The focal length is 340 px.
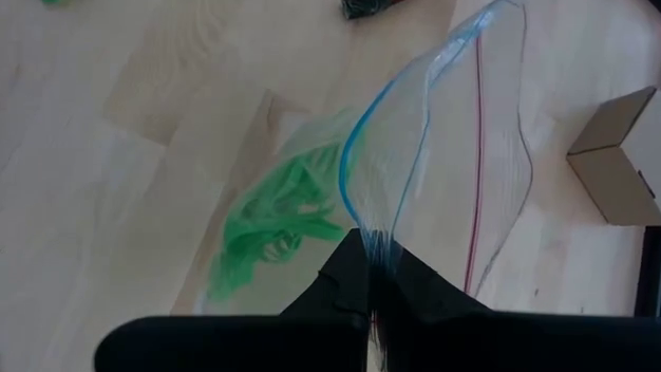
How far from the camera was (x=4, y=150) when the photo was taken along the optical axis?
19.1 centimetres

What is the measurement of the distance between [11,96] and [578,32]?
52.9 centimetres

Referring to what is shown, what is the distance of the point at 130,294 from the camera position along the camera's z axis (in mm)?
206

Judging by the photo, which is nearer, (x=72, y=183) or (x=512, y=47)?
(x=72, y=183)

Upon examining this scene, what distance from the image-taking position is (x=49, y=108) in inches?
7.89

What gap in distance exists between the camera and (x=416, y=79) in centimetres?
30.1

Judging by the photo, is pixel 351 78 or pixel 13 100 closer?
pixel 13 100

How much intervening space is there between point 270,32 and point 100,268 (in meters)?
0.20

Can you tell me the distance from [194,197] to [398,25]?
0.732 feet

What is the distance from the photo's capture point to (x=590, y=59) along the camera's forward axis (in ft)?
1.32

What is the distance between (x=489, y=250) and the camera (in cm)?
31.5

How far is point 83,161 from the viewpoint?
0.20m

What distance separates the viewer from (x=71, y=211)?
7.84 inches

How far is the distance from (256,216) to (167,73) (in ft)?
0.36

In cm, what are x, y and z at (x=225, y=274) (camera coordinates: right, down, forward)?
(-6.9, 5.8, 22.7)

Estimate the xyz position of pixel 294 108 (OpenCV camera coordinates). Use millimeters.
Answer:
(-27, -58, 257)

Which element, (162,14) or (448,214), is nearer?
(162,14)

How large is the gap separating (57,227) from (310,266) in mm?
155

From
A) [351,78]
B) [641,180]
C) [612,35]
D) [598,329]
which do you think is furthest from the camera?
[612,35]

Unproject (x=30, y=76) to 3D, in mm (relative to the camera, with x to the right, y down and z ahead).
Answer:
(-174, -63, 198)

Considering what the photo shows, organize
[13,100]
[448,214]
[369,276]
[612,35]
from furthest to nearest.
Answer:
[612,35]
[448,214]
[13,100]
[369,276]

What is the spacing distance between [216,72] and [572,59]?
39.3cm

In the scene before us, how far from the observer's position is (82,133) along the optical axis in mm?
205
